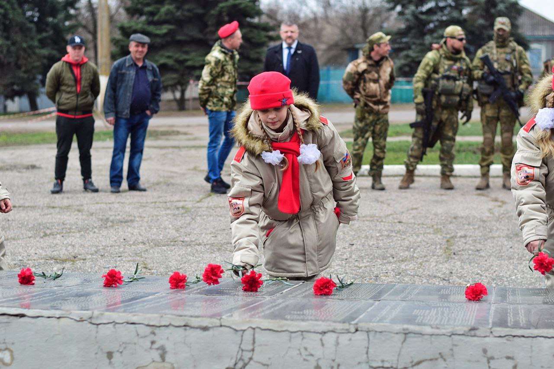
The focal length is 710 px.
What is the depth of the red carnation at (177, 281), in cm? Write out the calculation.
Edges: (168, 280), (187, 280)
True size ≈ 9.2 cm
Size in the image = 187 - 168 = 19 px
Depth = focal length * true size / size in the image = 710 * 9.2 / 19 = 343.8 cm
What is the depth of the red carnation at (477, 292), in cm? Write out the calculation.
Edges: (464, 291), (487, 291)
True size ≈ 10.1 cm
Size in the image = 487 - 464 = 23 px
Depth = focal length * true size / size in the image = 710 * 10.1 / 23 = 311.8 cm
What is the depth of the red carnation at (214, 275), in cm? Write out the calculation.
Edges: (202, 273), (223, 273)
True size ≈ 10.1 cm
Size in the image = 223 - 202 = 21 px
Depth = focal length * true size / size in the image = 710 * 10.1 / 21 = 341.5 cm
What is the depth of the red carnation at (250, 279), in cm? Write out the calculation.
Edges: (241, 281), (263, 281)
True size ≈ 10.5 cm
Size in the image = 263 - 241 = 22 px
Depth = focal length * true size / size in the image = 710 * 10.5 / 22 = 338.9 cm
